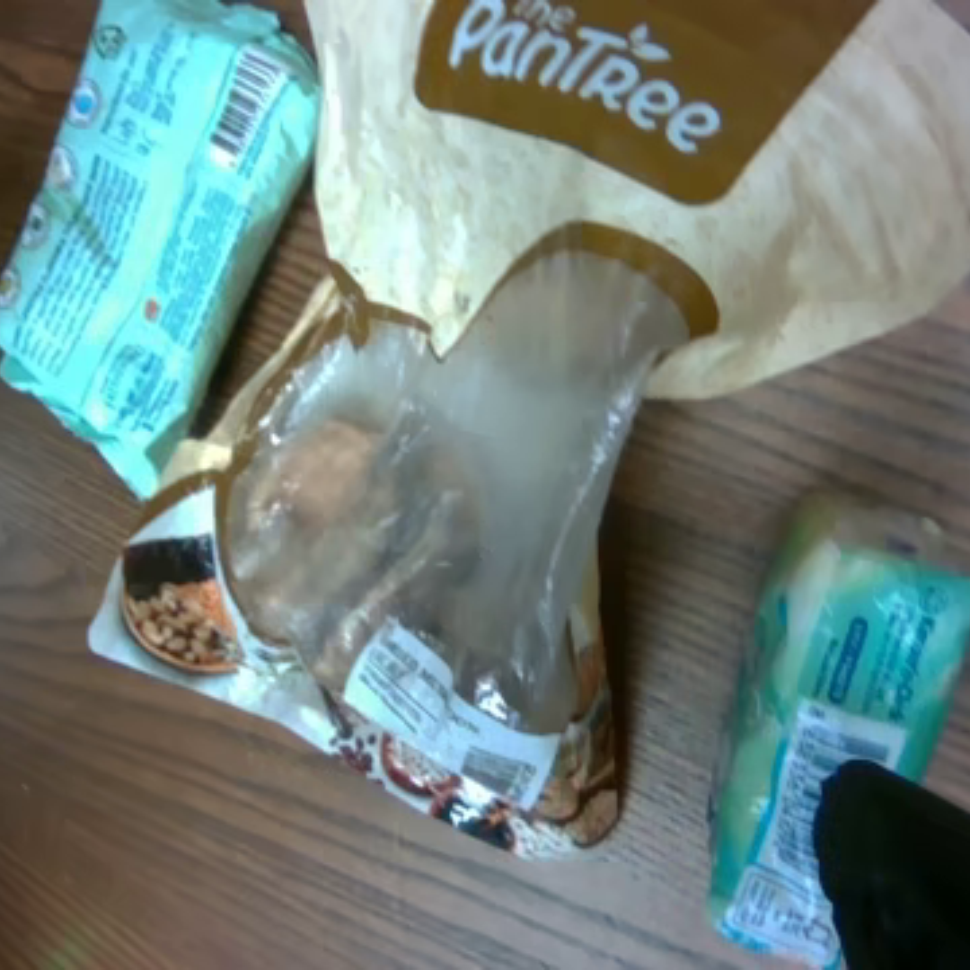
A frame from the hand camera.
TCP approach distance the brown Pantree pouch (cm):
7.1
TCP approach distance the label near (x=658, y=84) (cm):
8.4
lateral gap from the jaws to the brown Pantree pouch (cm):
4.0 right
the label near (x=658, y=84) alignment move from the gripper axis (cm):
4.1 right, 7.1 up
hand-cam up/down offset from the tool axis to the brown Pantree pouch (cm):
5.6 up
